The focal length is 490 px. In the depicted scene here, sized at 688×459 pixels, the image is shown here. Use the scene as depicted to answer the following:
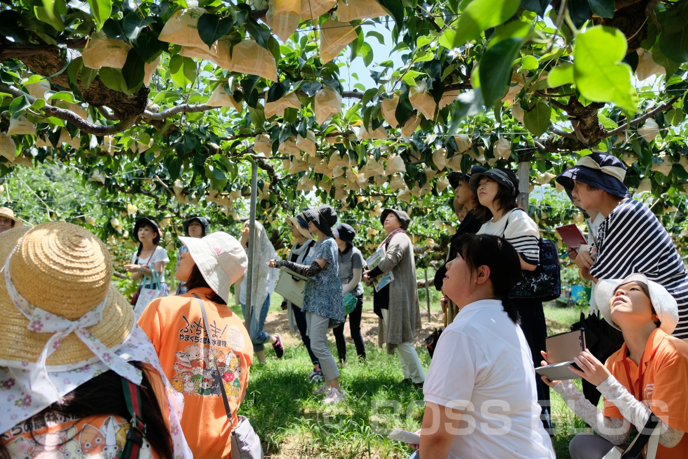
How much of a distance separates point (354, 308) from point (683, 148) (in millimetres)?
3087

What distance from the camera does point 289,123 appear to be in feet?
8.99

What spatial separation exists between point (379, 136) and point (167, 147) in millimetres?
1508

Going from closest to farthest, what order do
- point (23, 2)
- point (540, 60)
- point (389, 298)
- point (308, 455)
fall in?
point (23, 2) < point (540, 60) < point (308, 455) < point (389, 298)

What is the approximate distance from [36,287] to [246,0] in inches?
44.2

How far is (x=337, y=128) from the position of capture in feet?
11.0

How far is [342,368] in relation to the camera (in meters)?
4.82

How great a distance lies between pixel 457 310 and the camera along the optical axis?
2.75m

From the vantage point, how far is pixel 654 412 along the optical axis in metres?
1.65

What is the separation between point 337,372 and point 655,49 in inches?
115

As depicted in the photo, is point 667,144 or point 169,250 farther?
point 169,250

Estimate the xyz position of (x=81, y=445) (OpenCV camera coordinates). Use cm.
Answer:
(-48, 40, 91)

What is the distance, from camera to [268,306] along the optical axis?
502 centimetres

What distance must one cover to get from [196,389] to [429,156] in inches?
98.6

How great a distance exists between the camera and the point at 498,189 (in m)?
2.60

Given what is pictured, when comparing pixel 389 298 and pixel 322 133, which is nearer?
pixel 322 133

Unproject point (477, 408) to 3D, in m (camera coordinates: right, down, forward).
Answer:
(0.37, 0.50, 1.38)

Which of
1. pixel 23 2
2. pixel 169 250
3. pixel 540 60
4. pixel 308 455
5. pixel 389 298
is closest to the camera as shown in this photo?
pixel 23 2

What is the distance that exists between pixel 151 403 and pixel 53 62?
157cm

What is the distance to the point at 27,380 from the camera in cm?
89

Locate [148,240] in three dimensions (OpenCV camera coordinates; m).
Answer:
(-1.76, 0.10, 4.44)

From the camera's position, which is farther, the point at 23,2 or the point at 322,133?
the point at 322,133

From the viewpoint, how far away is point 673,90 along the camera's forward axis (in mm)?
2395
